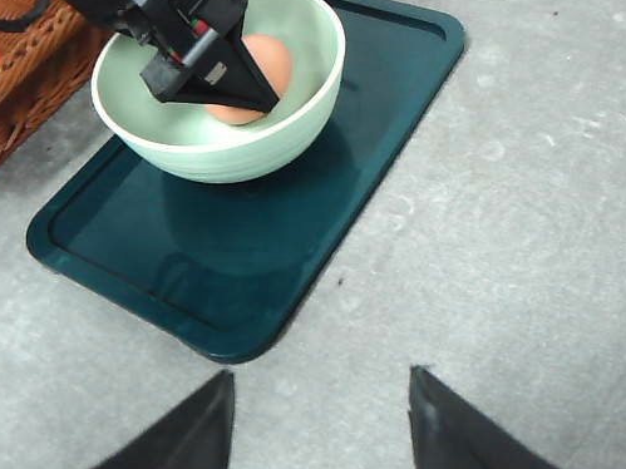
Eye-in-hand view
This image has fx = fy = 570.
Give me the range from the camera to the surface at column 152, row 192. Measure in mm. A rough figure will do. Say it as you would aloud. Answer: Three hundred thirty-one millimetres.
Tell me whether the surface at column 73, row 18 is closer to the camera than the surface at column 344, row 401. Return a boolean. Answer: False
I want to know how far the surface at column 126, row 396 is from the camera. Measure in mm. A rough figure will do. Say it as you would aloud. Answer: Two hundred sixty-seven millimetres.
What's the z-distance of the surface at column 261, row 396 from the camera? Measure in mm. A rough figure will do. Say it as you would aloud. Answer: Two hundred fifty-nine millimetres.
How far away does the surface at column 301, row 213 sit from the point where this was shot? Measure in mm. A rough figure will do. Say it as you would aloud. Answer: Three hundred eight millimetres.
